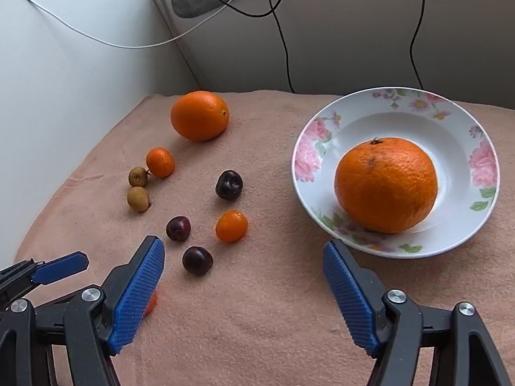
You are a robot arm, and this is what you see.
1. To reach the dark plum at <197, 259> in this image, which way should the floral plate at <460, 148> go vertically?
down
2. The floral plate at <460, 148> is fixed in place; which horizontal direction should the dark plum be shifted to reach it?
right
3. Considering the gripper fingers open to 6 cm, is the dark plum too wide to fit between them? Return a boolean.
false
